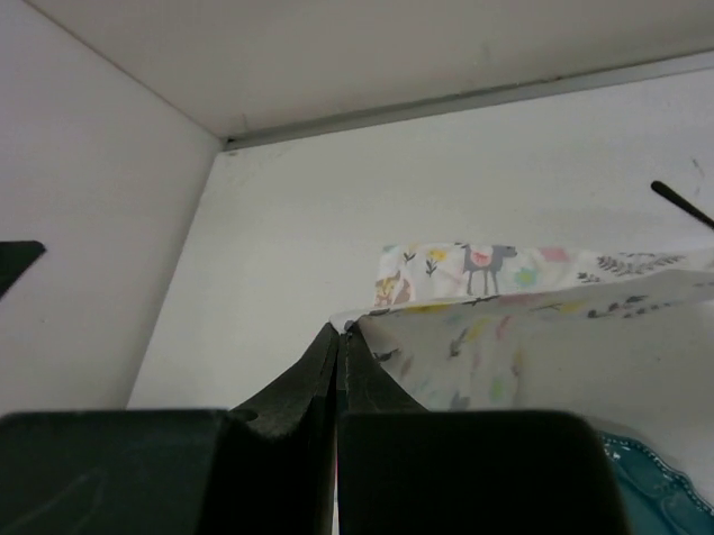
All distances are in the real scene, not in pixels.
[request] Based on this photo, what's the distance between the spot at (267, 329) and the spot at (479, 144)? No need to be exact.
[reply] 16 in.
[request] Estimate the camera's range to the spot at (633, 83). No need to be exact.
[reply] 20 in.
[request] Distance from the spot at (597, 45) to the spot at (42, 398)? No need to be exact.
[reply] 38 in.
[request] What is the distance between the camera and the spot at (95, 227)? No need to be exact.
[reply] 31 in.
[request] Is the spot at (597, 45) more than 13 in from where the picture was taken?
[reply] Yes.
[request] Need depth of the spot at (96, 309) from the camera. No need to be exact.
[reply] 31 in.
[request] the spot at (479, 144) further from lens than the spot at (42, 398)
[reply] No.
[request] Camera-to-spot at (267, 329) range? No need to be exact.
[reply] 27 in.
